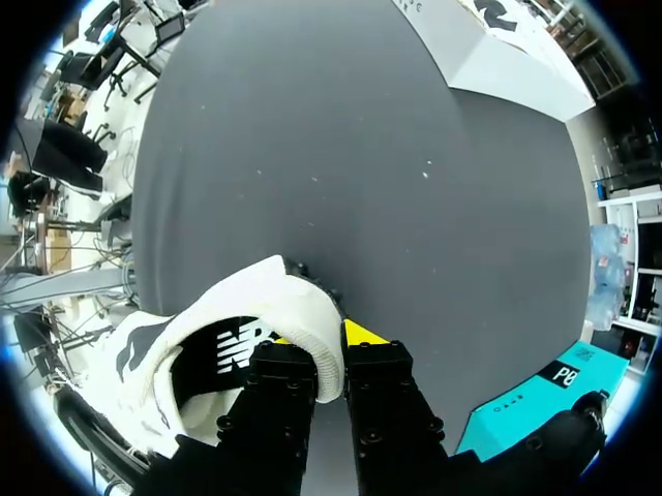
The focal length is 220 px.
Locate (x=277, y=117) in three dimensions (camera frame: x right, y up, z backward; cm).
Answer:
(-5.5, 12.5, -18.6)

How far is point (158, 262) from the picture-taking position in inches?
7.53

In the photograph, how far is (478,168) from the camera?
0.588ft

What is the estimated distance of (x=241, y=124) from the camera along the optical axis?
18.8cm

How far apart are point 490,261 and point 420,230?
0.09 m

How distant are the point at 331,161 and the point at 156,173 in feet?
0.70

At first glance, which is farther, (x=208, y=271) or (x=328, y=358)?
(x=208, y=271)

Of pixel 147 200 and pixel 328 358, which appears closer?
pixel 328 358

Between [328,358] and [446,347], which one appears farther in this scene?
[446,347]

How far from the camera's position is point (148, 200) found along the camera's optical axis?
19.2cm

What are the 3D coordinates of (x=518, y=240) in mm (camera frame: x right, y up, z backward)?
(205, 4, -177)

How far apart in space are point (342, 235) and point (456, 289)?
0.394ft

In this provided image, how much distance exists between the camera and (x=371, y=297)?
0.602 ft

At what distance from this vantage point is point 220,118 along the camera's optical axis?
0.19m

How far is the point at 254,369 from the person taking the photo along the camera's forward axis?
7.4 cm

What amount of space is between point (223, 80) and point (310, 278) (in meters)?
0.26

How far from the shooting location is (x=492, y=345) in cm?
17.8

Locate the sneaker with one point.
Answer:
(222, 340)
